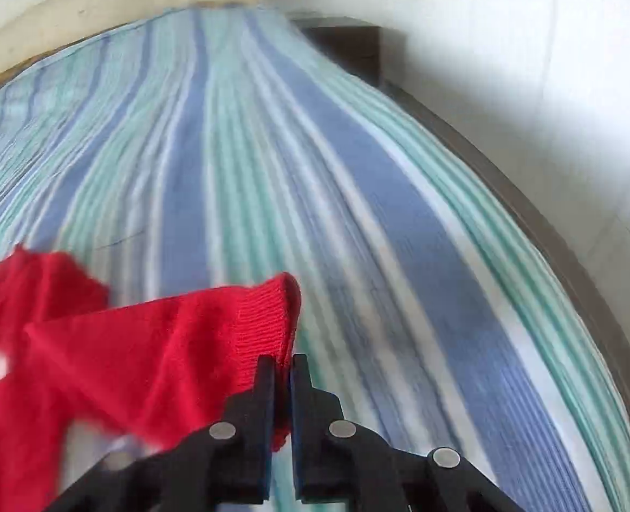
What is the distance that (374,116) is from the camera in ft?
1.494

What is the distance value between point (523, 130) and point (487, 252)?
96.6 centimetres

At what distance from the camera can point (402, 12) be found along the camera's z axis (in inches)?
51.71

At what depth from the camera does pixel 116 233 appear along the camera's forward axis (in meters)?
0.345

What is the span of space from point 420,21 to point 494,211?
141.7 centimetres

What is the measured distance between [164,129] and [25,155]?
526mm

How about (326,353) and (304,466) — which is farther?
(326,353)

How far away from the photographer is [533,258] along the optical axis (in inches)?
11.00

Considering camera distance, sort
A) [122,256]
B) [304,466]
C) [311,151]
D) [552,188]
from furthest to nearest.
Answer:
1. [552,188]
2. [311,151]
3. [122,256]
4. [304,466]

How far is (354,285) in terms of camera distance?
0.284 metres

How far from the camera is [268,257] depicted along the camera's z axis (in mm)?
313

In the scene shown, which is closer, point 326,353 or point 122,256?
point 326,353

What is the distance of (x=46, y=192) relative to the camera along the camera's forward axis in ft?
1.398

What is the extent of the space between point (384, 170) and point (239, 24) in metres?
1.077

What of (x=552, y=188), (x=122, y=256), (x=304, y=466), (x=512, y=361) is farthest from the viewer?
(x=552, y=188)

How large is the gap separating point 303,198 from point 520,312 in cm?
24.5

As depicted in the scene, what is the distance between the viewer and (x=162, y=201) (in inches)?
14.76

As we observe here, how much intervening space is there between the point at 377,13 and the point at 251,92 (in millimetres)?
1452

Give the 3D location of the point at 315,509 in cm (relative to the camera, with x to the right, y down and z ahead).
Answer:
(0.5, 16.0, 17.0)

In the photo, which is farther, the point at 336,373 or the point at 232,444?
the point at 336,373

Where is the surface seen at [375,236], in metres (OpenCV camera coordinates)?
(0.057, -0.019, 0.314)

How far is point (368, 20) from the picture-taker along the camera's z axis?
150.9 cm

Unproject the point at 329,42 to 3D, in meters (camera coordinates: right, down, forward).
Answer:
(0.090, -0.937, 1.260)
